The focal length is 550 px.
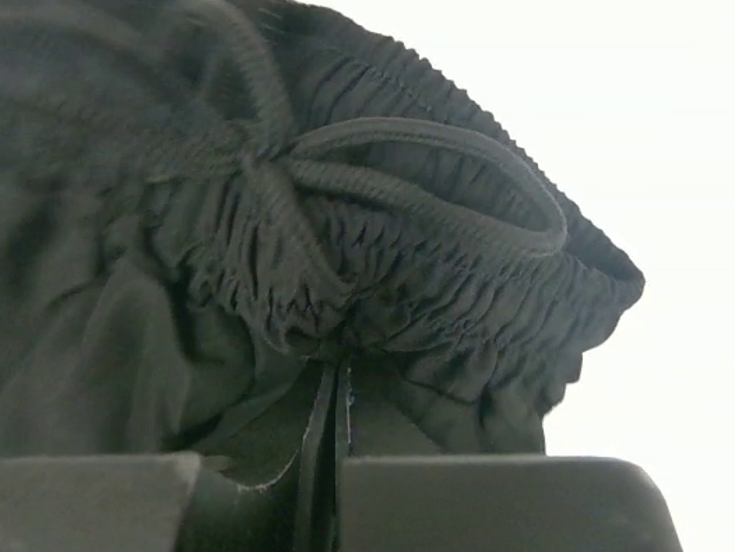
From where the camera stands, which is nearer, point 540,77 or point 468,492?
point 468,492

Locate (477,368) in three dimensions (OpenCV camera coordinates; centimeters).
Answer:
(2.6, 2.2, 13.1)

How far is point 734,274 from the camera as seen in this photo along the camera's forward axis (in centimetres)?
15.1

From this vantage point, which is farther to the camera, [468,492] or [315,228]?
[315,228]

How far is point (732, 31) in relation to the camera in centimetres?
13.2

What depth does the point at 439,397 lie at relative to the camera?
0.13 meters

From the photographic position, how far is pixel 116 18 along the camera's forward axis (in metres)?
0.13

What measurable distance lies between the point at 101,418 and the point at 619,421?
150 mm

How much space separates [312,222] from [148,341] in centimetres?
4.9

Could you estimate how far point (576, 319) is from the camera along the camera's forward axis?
135 mm

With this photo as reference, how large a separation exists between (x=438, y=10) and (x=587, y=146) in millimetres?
53

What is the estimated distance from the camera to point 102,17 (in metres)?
0.13

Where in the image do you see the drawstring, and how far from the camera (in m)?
(443,143), 0.125 m

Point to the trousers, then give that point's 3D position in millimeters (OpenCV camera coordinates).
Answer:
(122, 227), at (-61, -12, 137)

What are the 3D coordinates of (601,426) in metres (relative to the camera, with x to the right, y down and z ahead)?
(0.075, 0.048, 0.176)

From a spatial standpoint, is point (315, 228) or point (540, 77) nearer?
point (315, 228)

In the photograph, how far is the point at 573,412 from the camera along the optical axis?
17.7 cm

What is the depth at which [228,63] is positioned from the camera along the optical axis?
12.7 centimetres

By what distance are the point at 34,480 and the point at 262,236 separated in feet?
0.31
